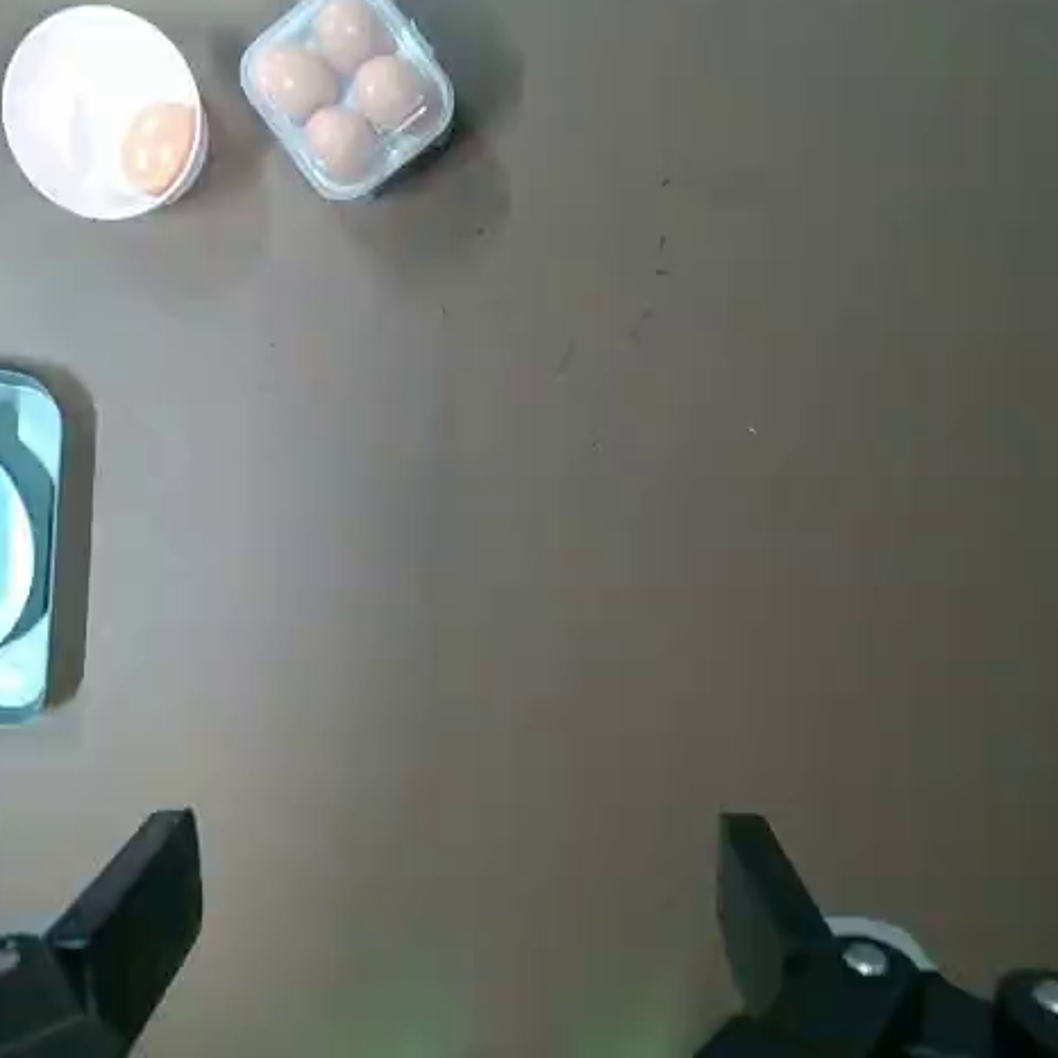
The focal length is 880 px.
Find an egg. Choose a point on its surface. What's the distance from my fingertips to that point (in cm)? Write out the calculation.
Where the fingertips would meet: at (465, 825), depth ≈ 15.6 cm
Egg: at (296, 80), depth ≈ 49.9 cm
Ahead = object depth - fingertip depth = 49.9 - 15.6 = 34.3 cm
Right of the fingertips ≈ -11.6 cm
Down from the fingertips ≈ -30.4 cm
Total distance = √(ahead² + right² + down²) = √(34.3² + (-11.6)² + (-30.4)²) = 47.3 cm
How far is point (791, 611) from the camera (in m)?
0.607
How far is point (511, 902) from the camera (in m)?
0.649
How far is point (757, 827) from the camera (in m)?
0.132
